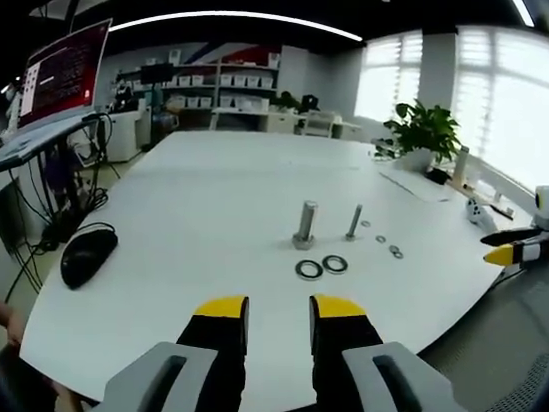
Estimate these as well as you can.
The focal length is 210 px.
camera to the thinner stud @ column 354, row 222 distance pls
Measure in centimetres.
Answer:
31.4 centimetres
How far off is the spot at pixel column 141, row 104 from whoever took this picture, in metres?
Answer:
3.639 metres
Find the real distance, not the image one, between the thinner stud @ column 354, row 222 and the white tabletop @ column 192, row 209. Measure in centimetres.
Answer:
27.6 centimetres
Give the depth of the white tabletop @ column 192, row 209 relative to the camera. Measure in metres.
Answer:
0.358 metres
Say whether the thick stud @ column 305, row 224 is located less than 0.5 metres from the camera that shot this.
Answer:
Yes
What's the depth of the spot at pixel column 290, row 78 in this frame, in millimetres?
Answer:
4674 millimetres
